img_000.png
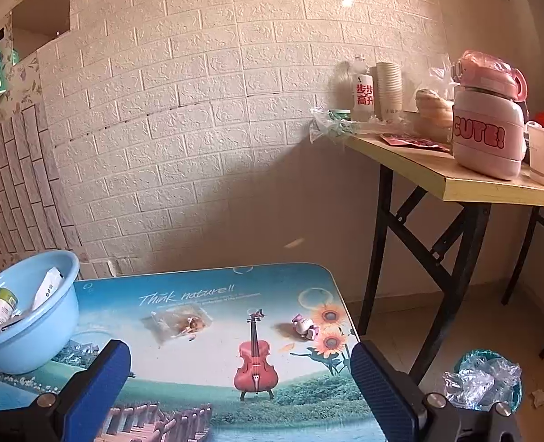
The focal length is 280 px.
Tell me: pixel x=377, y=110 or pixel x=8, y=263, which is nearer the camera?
pixel x=377, y=110
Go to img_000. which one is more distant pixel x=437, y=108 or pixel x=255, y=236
pixel x=255, y=236
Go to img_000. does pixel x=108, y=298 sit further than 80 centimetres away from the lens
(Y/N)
N
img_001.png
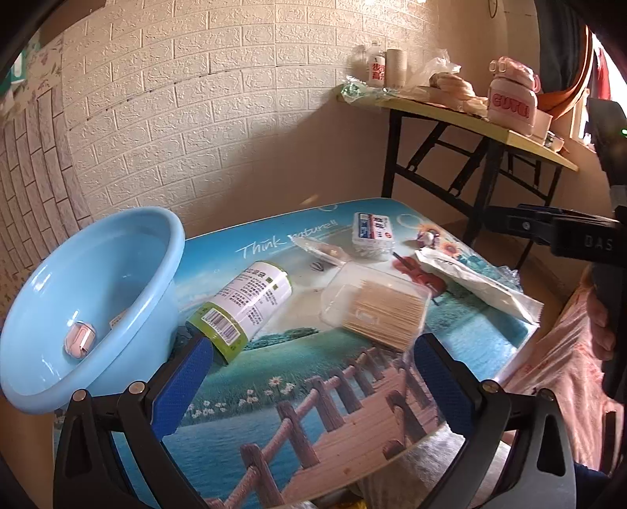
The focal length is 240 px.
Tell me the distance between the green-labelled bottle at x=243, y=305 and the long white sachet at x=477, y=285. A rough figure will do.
24 centimetres
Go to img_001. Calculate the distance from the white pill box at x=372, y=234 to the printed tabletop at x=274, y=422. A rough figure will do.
23 centimetres
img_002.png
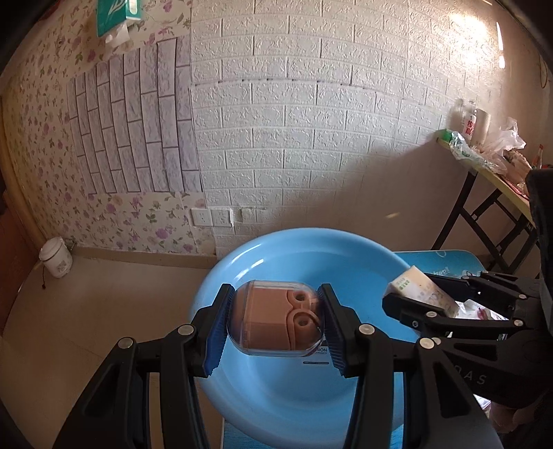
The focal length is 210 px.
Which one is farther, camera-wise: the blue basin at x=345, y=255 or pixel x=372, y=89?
pixel x=372, y=89
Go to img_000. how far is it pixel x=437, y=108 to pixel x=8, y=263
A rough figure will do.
169 centimetres
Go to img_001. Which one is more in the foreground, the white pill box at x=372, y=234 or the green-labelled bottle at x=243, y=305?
the green-labelled bottle
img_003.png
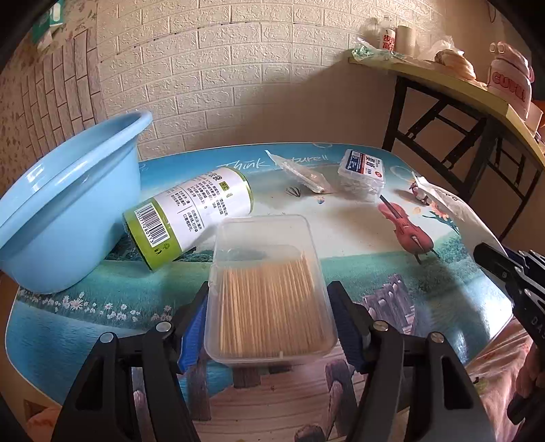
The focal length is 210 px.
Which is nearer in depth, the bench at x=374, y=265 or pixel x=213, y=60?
the bench at x=374, y=265
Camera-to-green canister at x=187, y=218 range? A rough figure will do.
13 centimetres
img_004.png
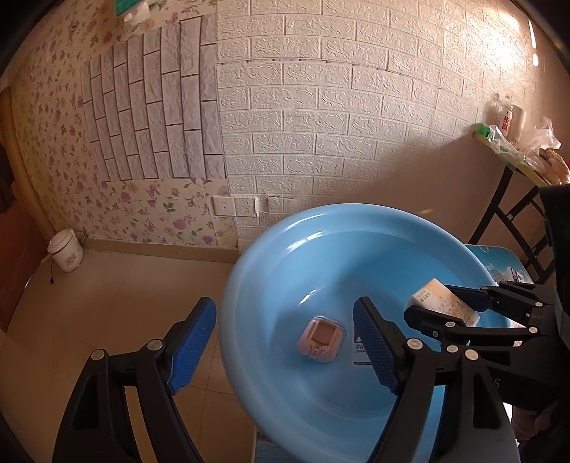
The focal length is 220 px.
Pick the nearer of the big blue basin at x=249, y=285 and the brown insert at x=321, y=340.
the big blue basin
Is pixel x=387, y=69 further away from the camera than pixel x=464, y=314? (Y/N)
Y
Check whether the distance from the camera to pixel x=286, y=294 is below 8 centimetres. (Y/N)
N
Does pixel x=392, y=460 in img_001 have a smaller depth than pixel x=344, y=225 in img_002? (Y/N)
Y
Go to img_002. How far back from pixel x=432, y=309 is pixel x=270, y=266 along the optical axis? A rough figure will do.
16 centimetres
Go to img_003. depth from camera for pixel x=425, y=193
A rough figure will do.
14 centimetres
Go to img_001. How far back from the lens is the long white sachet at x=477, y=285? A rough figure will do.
22 centimetres
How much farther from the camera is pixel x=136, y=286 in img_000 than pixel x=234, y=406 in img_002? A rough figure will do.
31 centimetres
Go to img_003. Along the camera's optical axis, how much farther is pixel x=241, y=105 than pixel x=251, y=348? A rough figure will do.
52 centimetres
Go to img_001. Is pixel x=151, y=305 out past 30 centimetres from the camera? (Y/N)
N
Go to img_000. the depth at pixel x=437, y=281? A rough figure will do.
47 centimetres
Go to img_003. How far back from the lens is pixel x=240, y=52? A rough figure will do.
47 centimetres
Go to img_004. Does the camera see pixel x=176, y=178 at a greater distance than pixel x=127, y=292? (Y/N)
N
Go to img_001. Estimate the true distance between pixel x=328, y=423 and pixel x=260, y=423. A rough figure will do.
5 centimetres
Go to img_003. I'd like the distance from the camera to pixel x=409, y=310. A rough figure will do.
12 centimetres
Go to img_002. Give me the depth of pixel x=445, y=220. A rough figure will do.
82 centimetres
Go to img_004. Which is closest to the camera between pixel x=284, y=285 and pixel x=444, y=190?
pixel x=284, y=285
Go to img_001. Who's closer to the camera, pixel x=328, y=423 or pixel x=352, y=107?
pixel x=328, y=423
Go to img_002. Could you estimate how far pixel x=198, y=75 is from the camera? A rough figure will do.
48 centimetres
